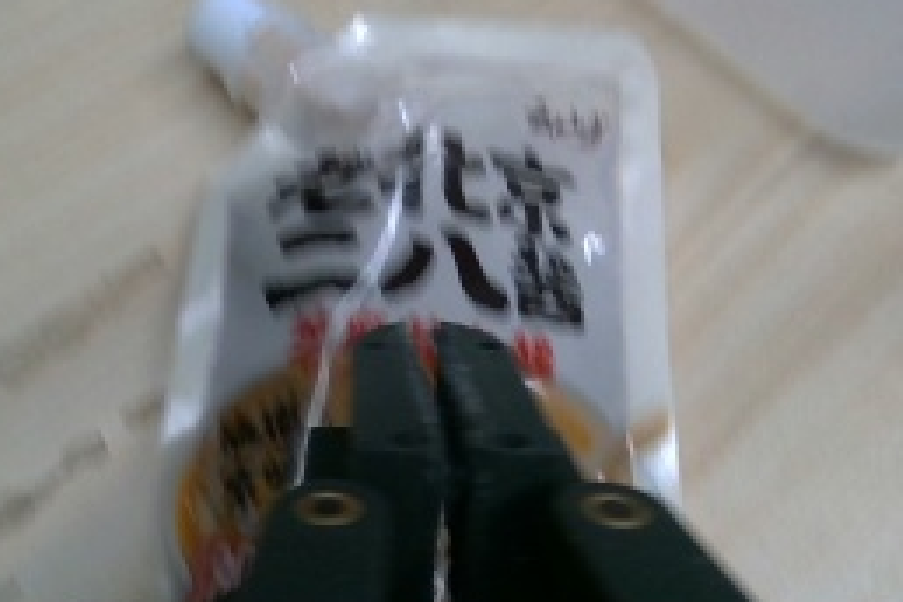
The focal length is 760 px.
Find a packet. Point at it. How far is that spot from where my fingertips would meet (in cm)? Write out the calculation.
Where the fingertips would meet: pixel (421, 390), depth ~ 11.4 cm
Packet: pixel (435, 194), depth ~ 14.4 cm
Ahead = object depth - fingertip depth = 14.4 - 11.4 = 3.0 cm
Right of the fingertips ~ 0.5 cm
Down from the fingertips ~ -3.5 cm
Total distance = sqrt(ahead**2 + right**2 + down**2) = sqrt(3.0**2 + 0.5**2 + (-3.5)**2) = 4.6 cm
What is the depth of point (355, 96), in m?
0.154
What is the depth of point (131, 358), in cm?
14.6
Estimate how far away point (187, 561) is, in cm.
11.5
